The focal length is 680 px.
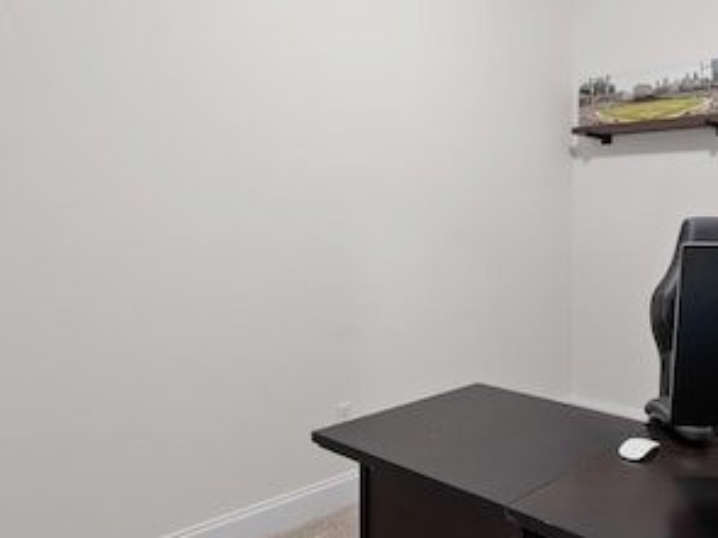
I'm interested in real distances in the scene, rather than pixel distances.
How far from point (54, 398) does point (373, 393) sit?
1.22 m

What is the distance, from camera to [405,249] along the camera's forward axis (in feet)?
10.1

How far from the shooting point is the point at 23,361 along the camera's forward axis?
2215 millimetres

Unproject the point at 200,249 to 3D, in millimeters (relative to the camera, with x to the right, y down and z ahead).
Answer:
(-526, -76, 2520)

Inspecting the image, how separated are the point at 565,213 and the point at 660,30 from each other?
1.14 m

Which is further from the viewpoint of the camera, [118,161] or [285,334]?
[285,334]

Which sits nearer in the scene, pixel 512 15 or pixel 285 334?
pixel 285 334

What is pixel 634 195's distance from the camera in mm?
3552

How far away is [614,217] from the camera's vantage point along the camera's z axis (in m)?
3.65

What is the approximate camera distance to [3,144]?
2137 millimetres

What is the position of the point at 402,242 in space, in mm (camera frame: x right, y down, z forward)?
(215, -125, 3075)

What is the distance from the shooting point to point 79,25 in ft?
7.29

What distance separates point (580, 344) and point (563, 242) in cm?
61

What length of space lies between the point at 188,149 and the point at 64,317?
658 mm

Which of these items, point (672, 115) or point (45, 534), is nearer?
point (45, 534)

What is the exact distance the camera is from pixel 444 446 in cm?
147

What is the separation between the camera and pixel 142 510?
2.45m

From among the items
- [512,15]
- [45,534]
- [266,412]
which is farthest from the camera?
[512,15]

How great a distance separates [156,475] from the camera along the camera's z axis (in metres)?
2.48

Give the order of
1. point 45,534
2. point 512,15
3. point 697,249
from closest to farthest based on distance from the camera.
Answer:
1. point 697,249
2. point 45,534
3. point 512,15

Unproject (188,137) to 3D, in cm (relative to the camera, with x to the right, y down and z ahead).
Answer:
(-56, -46, 246)

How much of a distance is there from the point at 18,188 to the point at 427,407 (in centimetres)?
135

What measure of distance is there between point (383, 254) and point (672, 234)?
1605 mm
